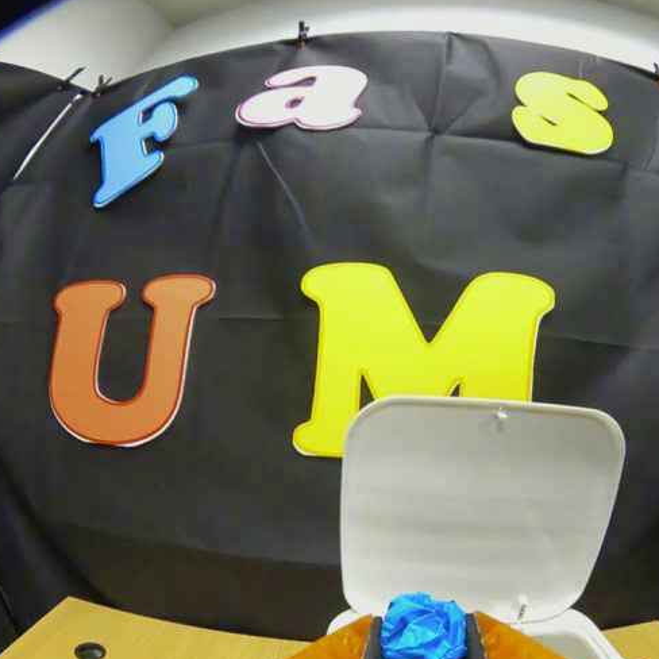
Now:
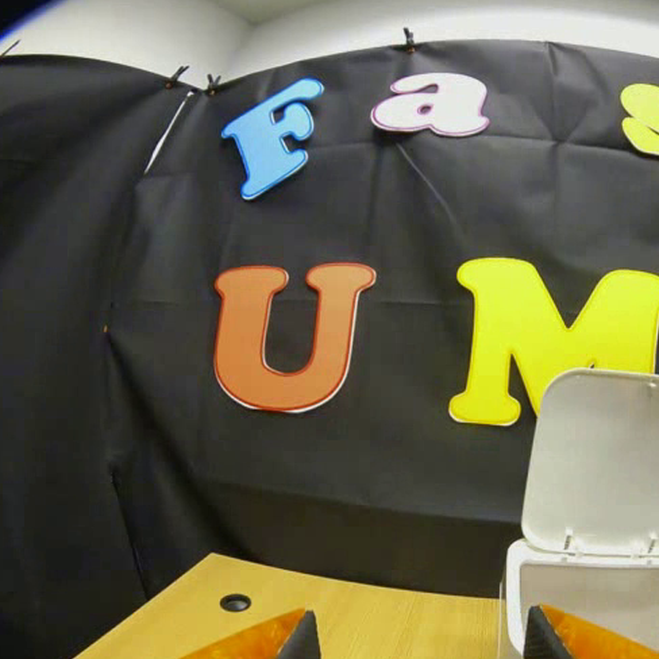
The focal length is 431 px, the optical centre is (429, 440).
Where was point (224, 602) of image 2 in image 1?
[79, 651]
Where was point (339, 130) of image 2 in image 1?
[202, 128]
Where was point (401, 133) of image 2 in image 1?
[264, 128]
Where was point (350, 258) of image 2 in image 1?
[191, 269]
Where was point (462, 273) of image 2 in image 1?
[307, 282]
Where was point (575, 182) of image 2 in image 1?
[449, 177]
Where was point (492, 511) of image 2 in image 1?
hidden
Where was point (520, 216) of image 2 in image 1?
[380, 216]
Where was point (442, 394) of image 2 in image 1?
[286, 423]
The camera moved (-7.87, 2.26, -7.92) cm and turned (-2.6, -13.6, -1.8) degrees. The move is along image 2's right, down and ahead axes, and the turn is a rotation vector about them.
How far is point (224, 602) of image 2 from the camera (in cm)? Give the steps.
Match in image 1: (79, 651)
Lens distortion: too large to triangulate
Depth ≈ 56.1 cm
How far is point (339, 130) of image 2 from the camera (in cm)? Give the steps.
Match in image 1: (202, 128)
Lens distortion: too large to triangulate
Depth ≈ 59.0 cm
